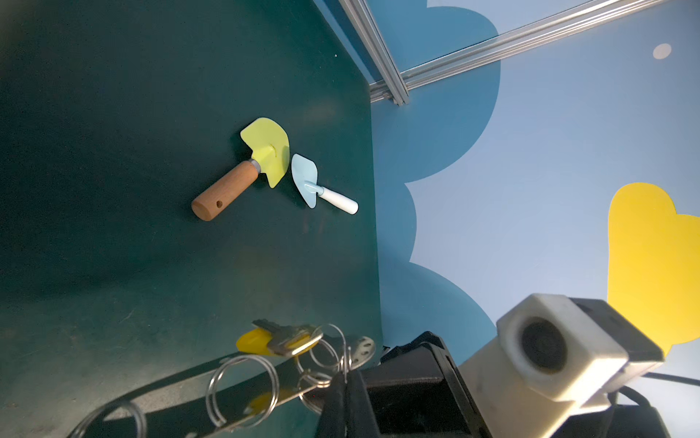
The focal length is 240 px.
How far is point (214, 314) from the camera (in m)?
0.251
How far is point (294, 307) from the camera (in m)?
0.363
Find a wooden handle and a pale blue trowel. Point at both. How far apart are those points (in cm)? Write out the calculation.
Wooden handle: at (224, 190), depth ≈ 24.2 cm
Pale blue trowel: at (304, 172), depth ≈ 37.6 cm
Offset in the image plane ≈ 7.8 cm
Depth offset = 37.6 - 24.2 = 13.4 cm
Total distance = √(offset in the image plane² + depth offset²) = √(7.8² + 13.4²) = 15.5 cm
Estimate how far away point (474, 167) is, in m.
0.619
